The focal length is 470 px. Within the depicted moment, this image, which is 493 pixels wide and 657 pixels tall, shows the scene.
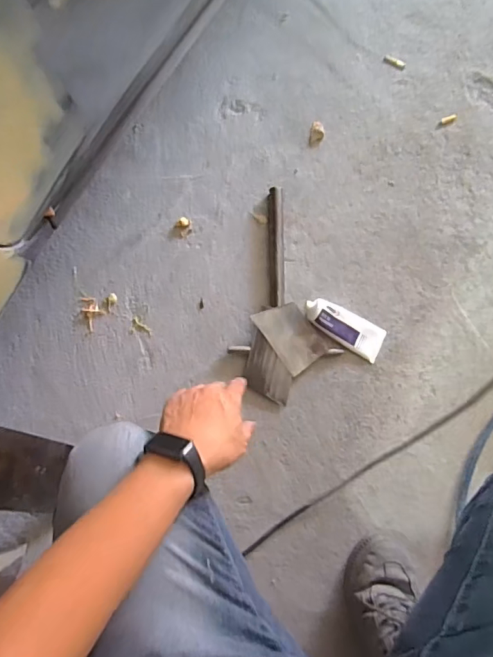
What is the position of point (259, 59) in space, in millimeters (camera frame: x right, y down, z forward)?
(24, -481, 842)

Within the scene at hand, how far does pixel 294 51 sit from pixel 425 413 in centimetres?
67.7

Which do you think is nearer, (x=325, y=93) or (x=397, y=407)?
(x=397, y=407)

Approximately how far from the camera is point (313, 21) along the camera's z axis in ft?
2.836

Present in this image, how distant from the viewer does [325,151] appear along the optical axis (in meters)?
0.824

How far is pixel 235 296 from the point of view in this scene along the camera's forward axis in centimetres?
76.1

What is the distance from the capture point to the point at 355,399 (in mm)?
747

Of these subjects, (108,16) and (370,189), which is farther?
(370,189)

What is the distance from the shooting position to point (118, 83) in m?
0.473

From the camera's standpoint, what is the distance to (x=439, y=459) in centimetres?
74.4

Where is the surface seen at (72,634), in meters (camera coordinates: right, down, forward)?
(-0.124, 0.218, 0.335)

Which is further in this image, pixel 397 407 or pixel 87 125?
pixel 397 407

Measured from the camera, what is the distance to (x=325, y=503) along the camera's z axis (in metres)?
0.716

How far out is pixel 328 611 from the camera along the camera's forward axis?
0.680m

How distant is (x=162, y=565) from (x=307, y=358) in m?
0.398

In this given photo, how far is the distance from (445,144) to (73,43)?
694 mm

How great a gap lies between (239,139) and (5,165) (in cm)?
51.7

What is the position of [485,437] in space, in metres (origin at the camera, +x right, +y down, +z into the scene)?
(0.385, 0.175, 0.757)

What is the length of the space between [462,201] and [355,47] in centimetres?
34.6

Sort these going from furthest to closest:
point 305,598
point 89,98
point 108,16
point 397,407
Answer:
point 397,407
point 305,598
point 89,98
point 108,16

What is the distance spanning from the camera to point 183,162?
0.794m

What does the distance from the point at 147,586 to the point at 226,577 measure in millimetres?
77

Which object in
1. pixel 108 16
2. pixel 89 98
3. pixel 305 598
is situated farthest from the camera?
pixel 305 598
